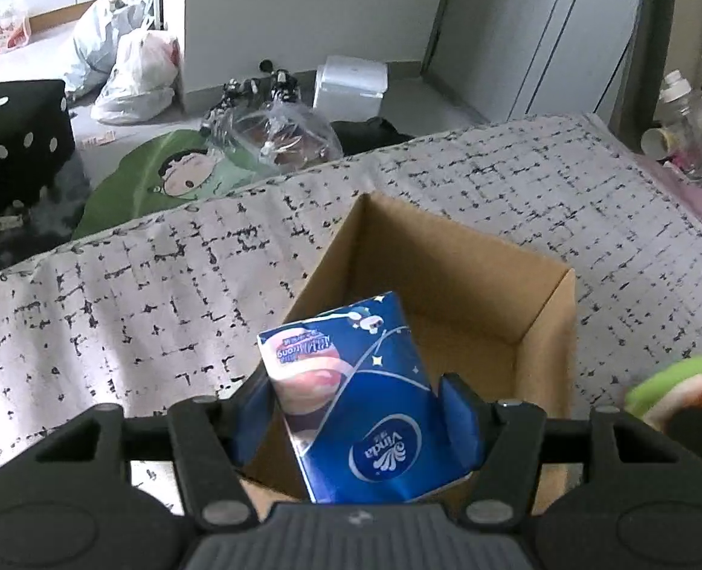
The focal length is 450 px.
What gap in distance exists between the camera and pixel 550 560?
1.86 inches

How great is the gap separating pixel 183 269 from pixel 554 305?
0.891 ft

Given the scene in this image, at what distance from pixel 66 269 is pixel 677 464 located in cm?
38.1

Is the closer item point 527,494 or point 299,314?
point 527,494

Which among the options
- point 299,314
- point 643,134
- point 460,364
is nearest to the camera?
point 299,314

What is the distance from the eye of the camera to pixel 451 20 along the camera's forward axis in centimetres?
136.9

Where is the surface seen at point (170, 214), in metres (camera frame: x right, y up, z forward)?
(-0.157, 0.060, 0.365)

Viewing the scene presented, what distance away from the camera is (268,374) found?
13.4 centimetres

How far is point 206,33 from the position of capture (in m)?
1.07

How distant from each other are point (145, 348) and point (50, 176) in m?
0.94

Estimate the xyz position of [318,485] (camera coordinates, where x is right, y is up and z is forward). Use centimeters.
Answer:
(-1.0, -5.9, 12.4)

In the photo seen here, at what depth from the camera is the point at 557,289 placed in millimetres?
279

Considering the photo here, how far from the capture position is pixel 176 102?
48.12 inches

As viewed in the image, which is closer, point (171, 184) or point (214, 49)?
point (171, 184)

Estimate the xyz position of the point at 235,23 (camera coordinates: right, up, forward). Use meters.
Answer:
(-0.332, 0.737, 1.091)

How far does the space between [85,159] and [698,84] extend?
5.184 ft

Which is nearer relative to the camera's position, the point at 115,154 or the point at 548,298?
the point at 548,298

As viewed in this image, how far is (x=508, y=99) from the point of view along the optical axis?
1.30m

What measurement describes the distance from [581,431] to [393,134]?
1202 millimetres

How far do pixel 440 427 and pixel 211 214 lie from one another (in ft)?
0.98

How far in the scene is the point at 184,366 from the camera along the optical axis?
11.42 inches

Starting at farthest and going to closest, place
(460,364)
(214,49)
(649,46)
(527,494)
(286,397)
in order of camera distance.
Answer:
1. (214,49)
2. (649,46)
3. (460,364)
4. (286,397)
5. (527,494)

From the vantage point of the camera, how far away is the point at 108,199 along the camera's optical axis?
37.76 inches
